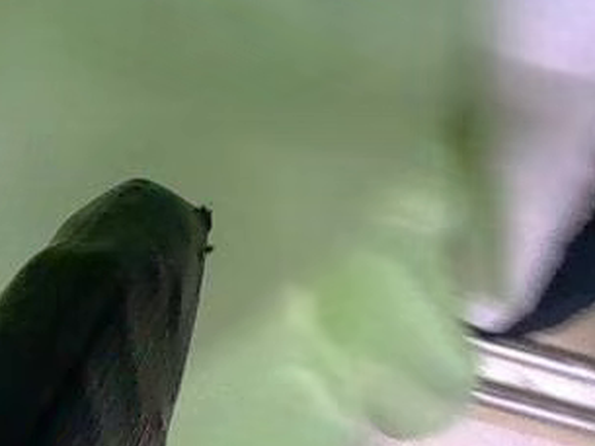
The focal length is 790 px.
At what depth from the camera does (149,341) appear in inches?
3.25

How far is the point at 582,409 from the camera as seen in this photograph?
0.614m

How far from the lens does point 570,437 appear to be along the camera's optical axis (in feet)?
2.199

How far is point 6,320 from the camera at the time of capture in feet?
0.227

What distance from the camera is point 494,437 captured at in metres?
0.675

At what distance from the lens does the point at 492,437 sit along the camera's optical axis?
675mm

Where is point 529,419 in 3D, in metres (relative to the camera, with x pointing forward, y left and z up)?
(0.673, -0.204, -0.173)

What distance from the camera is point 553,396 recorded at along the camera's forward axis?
0.616 meters

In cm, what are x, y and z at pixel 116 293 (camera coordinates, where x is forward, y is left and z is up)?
(7.3, 1.6, -0.6)

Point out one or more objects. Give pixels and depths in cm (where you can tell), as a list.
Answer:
- blurred pale green fabric garment [125, 63]
- shiny metal rail [576, 386]: 61.3 cm

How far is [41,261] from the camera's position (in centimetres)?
7.6
